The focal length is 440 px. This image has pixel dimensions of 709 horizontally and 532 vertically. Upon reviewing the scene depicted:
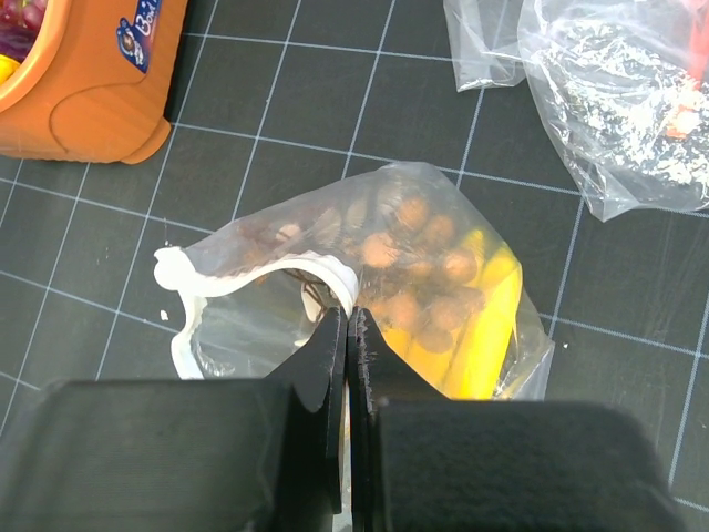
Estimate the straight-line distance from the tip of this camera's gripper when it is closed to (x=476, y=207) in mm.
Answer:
268

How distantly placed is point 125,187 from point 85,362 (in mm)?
196

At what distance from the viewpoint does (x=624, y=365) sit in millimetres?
339

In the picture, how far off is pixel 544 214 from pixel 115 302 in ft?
1.44

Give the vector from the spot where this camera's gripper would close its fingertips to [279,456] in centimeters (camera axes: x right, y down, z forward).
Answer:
(-0.4, -0.2, -11.3)

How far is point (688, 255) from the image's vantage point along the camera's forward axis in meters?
0.34

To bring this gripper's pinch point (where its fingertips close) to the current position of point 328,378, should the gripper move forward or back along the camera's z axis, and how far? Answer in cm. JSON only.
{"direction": "back", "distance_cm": 6.6}

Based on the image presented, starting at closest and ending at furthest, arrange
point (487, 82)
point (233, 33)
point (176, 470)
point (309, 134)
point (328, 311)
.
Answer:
point (176, 470)
point (328, 311)
point (487, 82)
point (309, 134)
point (233, 33)

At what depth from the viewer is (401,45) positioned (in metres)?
0.42

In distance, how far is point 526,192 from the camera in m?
0.38

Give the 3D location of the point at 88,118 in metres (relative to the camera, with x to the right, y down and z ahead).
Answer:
(-0.239, -0.131, 0.382)

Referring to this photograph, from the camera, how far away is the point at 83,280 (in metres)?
0.48

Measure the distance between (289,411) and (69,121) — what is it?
43.4 centimetres

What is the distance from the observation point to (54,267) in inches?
19.39

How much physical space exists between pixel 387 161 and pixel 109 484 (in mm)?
400

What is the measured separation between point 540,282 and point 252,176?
29.3 centimetres

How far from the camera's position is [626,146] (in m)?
0.34

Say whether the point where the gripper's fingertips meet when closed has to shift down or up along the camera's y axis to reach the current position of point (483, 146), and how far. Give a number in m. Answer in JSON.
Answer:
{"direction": "up", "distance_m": 0.125}

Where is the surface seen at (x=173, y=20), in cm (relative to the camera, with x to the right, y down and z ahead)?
(-19.1, -25.6, 44.8)

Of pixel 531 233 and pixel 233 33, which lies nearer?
pixel 531 233

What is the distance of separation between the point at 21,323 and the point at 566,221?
0.59 meters

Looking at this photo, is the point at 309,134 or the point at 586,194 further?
the point at 309,134

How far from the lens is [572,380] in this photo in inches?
13.63

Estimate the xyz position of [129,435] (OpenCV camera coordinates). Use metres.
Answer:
(-0.017, 0.013, 0.032)

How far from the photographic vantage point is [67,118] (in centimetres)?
36.8

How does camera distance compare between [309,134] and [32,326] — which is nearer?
[309,134]

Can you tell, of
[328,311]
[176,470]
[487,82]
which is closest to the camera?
[176,470]
